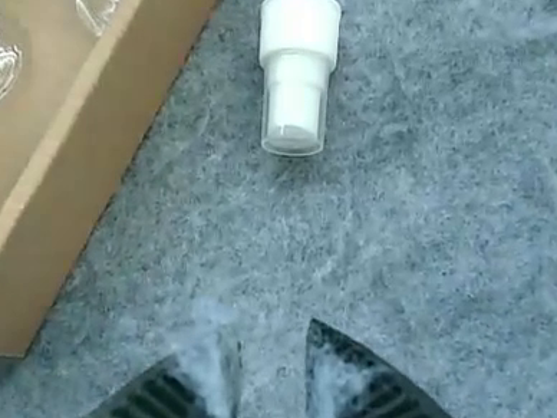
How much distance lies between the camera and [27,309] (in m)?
0.175

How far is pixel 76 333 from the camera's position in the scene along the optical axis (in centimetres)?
18.7

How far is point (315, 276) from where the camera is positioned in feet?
0.596

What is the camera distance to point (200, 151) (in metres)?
0.197

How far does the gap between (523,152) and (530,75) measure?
0.023m

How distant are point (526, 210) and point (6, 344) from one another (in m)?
0.145

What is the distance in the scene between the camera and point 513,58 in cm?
19.1

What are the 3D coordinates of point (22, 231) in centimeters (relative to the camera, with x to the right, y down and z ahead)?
(-6.3, 0.6, 15.8)

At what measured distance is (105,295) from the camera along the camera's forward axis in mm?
189

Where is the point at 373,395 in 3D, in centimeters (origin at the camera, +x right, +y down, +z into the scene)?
(1.6, 3.2, 11.0)

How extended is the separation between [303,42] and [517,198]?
7.2 centimetres

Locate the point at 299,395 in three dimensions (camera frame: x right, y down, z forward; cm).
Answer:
(0.6, 5.0, 17.3)

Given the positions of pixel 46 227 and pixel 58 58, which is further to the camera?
pixel 58 58

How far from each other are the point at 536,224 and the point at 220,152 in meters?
0.091

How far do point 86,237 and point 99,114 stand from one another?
0.133 ft

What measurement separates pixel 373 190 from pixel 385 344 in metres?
0.043

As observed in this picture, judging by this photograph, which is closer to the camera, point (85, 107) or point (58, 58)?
point (85, 107)

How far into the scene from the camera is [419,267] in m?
0.178

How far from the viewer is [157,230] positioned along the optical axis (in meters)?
0.192

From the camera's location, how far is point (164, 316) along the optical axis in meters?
0.185

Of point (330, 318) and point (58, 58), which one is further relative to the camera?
point (58, 58)
